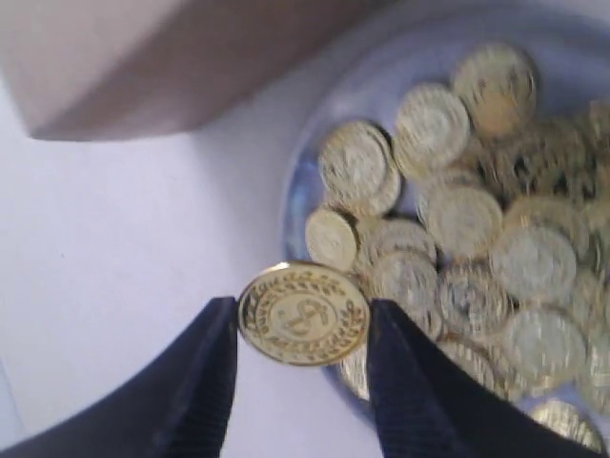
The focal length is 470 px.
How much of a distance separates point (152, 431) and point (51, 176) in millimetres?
370

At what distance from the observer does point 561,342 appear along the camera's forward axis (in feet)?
0.669

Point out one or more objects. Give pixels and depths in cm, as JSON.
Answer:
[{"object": "plate", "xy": [294, 197], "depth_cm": 25.5}]

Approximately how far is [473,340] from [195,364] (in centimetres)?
17.6

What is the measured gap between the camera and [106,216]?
356 millimetres

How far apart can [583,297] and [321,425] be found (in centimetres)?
17.0

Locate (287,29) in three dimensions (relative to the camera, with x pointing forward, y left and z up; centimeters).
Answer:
(19.0, 0.6, 7.2)

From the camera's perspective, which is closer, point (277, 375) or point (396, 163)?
point (396, 163)

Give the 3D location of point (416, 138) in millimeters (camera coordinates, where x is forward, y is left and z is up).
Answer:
(221, -53, 32)

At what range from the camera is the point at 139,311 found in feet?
1.174

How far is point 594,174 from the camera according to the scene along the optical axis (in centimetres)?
19.0

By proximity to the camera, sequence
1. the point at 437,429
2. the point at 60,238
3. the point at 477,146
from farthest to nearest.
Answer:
1. the point at 60,238
2. the point at 477,146
3. the point at 437,429

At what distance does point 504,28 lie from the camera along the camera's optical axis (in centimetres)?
18.7

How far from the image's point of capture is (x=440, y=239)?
224 millimetres

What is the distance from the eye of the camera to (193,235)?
1.036ft

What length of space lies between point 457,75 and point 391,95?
3.1cm

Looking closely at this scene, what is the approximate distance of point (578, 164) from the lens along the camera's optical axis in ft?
0.631

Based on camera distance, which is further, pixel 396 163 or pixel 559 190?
pixel 396 163
